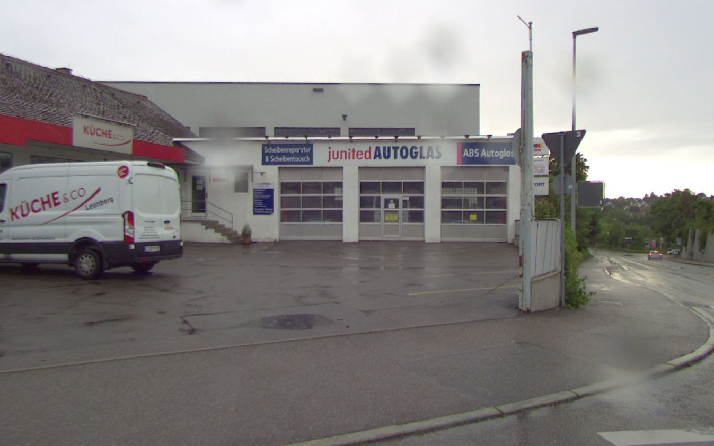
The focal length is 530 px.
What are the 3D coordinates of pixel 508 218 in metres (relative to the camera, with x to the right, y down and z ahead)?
(7.09, -0.20, 24.64)

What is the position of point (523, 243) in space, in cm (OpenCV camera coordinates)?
(263, 31, 829)

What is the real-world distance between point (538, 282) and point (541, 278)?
0.12 meters

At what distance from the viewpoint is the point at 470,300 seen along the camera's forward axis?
872 cm

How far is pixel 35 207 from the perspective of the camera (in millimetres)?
11277

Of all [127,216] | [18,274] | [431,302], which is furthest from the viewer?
[18,274]

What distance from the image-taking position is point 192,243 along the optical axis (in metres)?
23.2

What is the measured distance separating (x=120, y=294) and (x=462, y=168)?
18.5 metres

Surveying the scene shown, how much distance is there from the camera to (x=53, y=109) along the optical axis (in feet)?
64.8

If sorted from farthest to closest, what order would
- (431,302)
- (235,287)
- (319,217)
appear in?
(319,217) → (235,287) → (431,302)

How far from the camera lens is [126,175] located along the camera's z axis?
10828 mm

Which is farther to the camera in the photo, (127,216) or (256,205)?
(256,205)

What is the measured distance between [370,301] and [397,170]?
55.4 feet

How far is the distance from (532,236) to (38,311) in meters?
7.61

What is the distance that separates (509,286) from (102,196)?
844cm

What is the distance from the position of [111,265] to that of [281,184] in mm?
16140

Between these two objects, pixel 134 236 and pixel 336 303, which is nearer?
pixel 336 303

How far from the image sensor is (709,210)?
77067 millimetres

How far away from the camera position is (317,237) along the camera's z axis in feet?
83.4

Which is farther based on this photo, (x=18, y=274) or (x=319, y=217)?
(x=319, y=217)

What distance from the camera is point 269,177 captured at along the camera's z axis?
991 inches

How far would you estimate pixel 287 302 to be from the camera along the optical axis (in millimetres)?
8507

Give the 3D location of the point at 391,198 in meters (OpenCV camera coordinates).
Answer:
(1.64, -1.11, 25.03)
